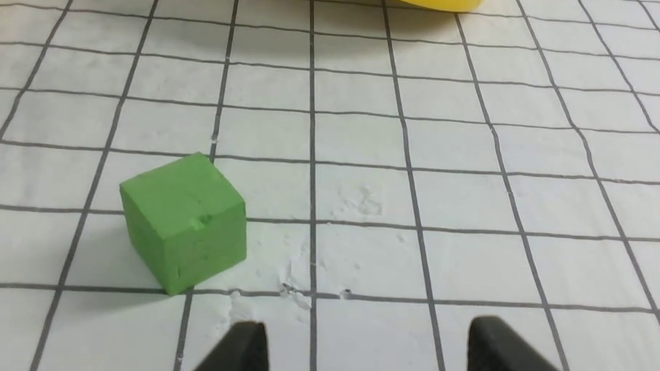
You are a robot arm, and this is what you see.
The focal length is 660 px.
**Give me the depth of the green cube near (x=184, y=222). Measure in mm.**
Close to 235 mm.

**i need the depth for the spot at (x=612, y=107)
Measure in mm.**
I'd estimate 371 mm.

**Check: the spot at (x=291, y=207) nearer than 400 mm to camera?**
Yes.

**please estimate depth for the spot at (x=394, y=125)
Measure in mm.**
I'd estimate 341 mm.

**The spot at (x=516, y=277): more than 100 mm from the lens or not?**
Yes.

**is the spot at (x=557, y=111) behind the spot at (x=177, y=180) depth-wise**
Yes.

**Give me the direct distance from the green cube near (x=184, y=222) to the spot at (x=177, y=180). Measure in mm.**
It comes to 21 mm.

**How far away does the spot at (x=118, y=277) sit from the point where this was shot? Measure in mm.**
That's 258 mm.

